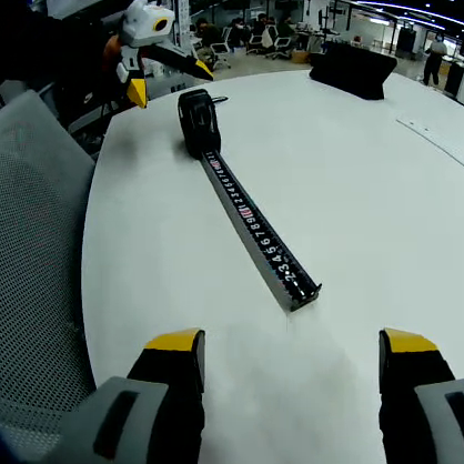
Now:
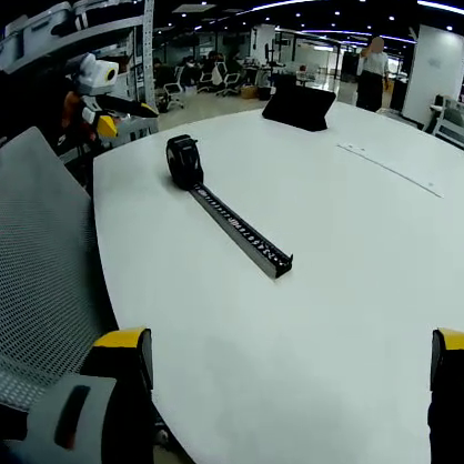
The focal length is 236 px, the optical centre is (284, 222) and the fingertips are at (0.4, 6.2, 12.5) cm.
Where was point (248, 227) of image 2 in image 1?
[263, 222]
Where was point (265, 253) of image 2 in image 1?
[282, 271]
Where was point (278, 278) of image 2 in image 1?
[294, 312]
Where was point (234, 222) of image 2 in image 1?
[247, 213]
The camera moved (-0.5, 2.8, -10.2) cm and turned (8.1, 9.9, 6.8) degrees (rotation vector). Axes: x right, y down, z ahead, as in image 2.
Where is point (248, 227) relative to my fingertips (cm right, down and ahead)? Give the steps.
Same point in image 1: (263, 222)
Lens distortion: small
Corrected for the turn = (263, 222) rotated by (-8.1, -9.9, -6.8) degrees = (223, 261)
Parallax in y = 261 − 227 = 34 px
Pixels from centre = 261 − 222 = 39 px
Depth = (focal length × move down − pixels from centre × move ahead) / parallax = (236 × 2.8 − 39 × (-10.2)) / 34 = (660.8 − (-397.8)) / 34 = 1058.6 / 34 = 31.1 cm
Right of the camera ≈ -4.9 cm
Down from the camera ≈ 0.6 cm
From the fingertips = (right, down, depth) − fingertips = (-4.9, 0.6, 31.1) − (0.4, 6.2, 12.5) = (-5.3, -5.6, 18.6) cm
Between the fingers? no
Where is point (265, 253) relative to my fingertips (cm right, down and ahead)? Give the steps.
Same point in image 1: (282, 271)
Lens distortion: small
Corrected for the turn = (282, 271) rotated by (-8.1, -9.9, -6.8) degrees = (248, 311)
Parallax in y = 311 − 253 = 58 px
Pixels from centre = 311 − 222 = 89 px
Depth = (focal length × move down − pixels from centre × move ahead) / parallax = (236 × 2.8 − 89 × (-10.2)) / 58 = (660.8 − (-907.8)) / 58 = 1568.6 / 58 = 27.0 cm
Right of the camera = (x − centre x) × depth / focal length = (265 − 284) × 27.0 / 236 = -2.2 cm
Down from the camera = (y − centre y) × depth / focal length = (253 − 222) × 27.0 / 236 = 3.5 cm
From the fingertips = (right, down, depth) − fingertips = (-2.2, 3.5, 27.0) − (0.4, 6.2, 12.5) = (-2.6, -2.7, 14.5) cm
Between the fingers? no
